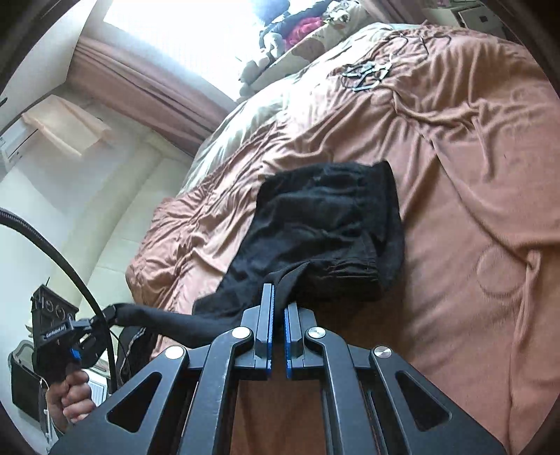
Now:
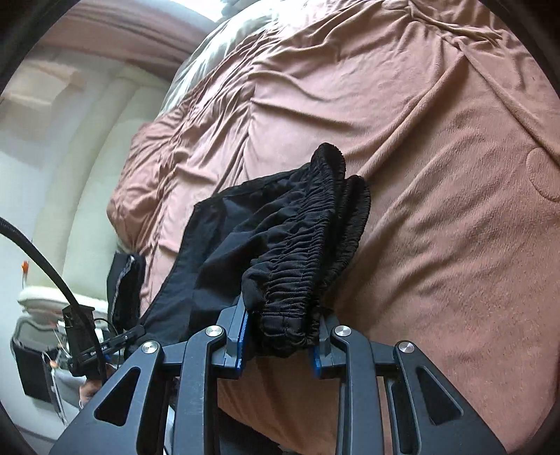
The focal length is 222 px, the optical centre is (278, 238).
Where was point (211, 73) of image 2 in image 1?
[229, 160]
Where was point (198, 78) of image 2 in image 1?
[217, 162]
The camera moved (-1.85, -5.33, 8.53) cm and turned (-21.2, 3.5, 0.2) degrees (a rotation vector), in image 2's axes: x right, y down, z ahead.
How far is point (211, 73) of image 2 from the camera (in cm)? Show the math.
Match in image 1: (229, 160)
Lens distortion: too large to triangulate
Depth by eye ≈ 55.1 cm
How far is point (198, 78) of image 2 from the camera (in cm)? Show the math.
Match in image 1: (217, 162)
Lens distortion: too large to triangulate
Depth by eye ≈ 61.2 cm
